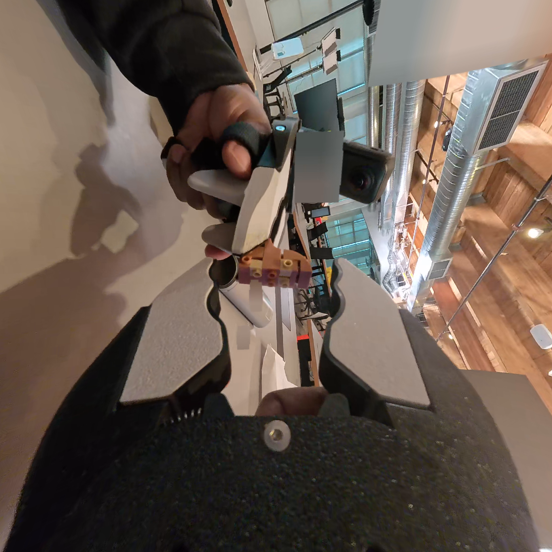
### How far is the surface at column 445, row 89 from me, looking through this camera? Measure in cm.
339.1 cm

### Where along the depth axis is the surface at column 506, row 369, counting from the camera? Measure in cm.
346.7 cm

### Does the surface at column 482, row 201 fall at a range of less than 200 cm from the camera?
no

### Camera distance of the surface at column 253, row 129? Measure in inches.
6.0 in

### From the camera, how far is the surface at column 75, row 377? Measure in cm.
14.1 cm

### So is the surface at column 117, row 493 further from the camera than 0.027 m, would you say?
yes

